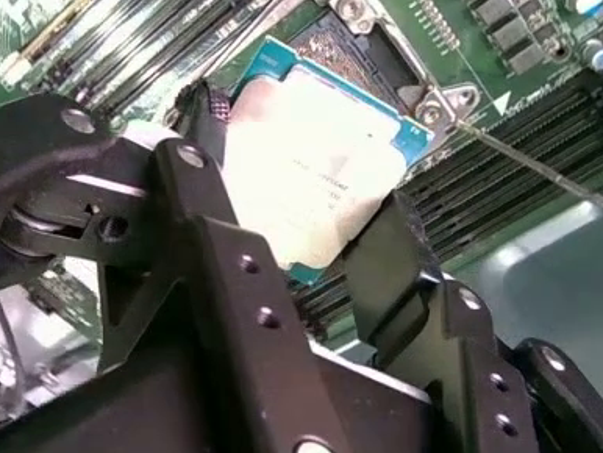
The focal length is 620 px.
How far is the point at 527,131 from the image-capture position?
22.3 centimetres

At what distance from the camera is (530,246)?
0.812 feet

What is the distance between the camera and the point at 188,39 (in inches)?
7.89

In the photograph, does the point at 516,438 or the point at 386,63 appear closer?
the point at 516,438

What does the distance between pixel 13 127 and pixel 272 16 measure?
12.3 cm

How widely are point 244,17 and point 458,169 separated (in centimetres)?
9.5

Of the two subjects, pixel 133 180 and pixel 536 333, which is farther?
pixel 536 333

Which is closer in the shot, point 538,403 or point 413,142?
point 538,403

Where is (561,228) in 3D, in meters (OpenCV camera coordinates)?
(0.099, 0.001, 0.244)

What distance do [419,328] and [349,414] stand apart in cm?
4.4

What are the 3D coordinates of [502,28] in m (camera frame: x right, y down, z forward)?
(0.063, -0.062, 0.198)

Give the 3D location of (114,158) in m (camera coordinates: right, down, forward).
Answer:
(-0.034, -0.012, 0.111)

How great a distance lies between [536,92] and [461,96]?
0.026 metres

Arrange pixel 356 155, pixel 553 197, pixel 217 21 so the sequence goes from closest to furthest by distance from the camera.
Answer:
pixel 356 155, pixel 217 21, pixel 553 197

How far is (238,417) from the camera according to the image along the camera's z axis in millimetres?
68

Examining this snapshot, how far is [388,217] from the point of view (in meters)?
0.154

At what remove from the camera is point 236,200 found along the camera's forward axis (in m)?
0.152

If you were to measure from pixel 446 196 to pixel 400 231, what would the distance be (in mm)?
96

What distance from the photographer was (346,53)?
8.07 inches

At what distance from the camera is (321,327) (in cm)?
26.7

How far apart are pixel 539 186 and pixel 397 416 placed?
6.65 inches

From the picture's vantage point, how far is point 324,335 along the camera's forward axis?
271mm

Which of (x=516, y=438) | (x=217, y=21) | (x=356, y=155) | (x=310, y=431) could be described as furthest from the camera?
(x=217, y=21)
